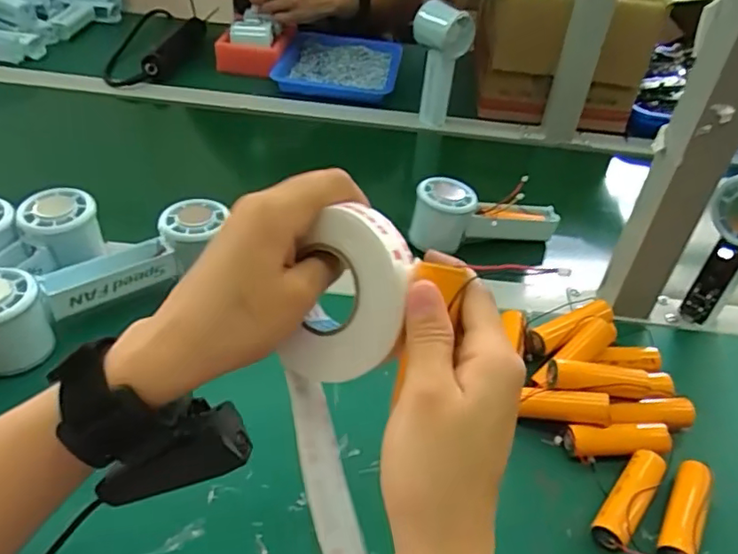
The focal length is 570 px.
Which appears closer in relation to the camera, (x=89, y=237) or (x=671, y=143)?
(x=671, y=143)

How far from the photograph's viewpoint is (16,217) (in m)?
0.48

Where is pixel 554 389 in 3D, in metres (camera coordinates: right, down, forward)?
(0.133, 0.080, 0.403)

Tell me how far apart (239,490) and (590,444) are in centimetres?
24.0

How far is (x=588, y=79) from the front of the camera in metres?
0.72

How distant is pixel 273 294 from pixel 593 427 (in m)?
0.27

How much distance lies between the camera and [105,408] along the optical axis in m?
0.24

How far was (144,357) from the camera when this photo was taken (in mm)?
247

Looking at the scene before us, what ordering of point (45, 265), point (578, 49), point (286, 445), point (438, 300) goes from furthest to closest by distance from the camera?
point (578, 49) → point (45, 265) → point (286, 445) → point (438, 300)

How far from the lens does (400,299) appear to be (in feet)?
0.80

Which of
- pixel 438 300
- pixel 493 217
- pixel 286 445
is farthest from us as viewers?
pixel 493 217

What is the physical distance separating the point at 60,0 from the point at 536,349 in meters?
0.94

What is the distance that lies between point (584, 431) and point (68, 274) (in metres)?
0.40

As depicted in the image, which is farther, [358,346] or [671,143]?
[671,143]

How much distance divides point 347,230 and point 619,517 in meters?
0.26

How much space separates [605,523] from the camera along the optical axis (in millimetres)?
346

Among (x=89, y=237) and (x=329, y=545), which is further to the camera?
(x=89, y=237)

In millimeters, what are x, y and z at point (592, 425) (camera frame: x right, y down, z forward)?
(158, 105, 396)

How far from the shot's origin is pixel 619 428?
39.5cm

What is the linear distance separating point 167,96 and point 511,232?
0.50 meters

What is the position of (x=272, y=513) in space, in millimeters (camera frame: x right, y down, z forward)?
(-60, 147, 359)

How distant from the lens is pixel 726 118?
1.251 ft

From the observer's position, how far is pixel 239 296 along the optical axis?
0.801 ft
